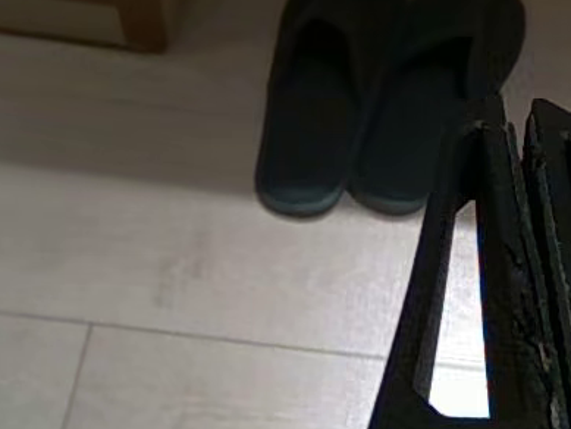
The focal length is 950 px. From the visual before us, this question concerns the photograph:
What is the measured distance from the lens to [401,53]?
0.80 metres

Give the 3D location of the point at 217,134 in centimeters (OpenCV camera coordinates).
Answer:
(-5.3, -6.8, 80.5)

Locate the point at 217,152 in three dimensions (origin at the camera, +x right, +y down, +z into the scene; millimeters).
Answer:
(-53, -53, 798)

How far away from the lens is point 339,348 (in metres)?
0.72

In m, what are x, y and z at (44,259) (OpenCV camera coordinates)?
(-0.179, 0.032, 0.762)

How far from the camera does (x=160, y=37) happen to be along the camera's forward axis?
82.0 cm

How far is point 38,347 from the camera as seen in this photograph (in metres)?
0.73

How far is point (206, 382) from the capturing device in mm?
715

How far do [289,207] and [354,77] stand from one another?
0.12 meters

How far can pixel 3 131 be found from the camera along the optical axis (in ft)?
2.66

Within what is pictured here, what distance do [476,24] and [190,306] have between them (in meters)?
0.33

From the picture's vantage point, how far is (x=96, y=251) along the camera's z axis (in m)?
0.76

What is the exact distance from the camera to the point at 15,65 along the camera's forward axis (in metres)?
0.84

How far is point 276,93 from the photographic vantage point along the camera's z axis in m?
0.80

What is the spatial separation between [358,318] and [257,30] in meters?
0.28
